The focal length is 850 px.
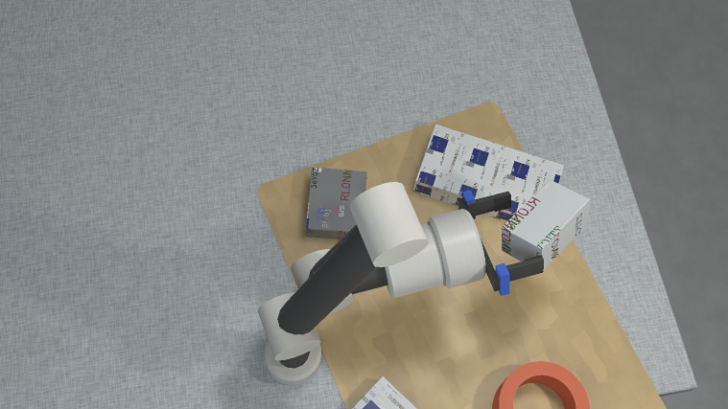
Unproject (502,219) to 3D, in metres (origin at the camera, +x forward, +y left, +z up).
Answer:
(1.165, -0.189, -0.021)

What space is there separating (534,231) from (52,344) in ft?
2.025

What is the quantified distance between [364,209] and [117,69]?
641 millimetres

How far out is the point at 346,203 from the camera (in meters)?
1.136

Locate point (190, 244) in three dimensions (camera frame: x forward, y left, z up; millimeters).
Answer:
(1139, 232, -54)

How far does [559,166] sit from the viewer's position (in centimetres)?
116.3

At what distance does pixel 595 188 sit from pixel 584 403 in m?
0.318

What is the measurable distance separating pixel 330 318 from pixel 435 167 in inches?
9.79

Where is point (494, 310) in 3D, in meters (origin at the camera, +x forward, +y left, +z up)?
(1.118, -0.171, -0.140)

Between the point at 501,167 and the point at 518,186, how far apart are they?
0.036 metres

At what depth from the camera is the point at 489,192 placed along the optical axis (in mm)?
1143

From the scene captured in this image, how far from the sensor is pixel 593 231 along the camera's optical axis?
3.838ft

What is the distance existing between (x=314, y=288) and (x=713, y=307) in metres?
1.391

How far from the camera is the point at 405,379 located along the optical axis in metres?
1.078

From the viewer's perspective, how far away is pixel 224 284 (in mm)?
1119

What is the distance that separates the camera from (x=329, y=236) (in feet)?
3.736

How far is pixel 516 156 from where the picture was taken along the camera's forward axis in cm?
116.6

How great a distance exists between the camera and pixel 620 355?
110.1 cm
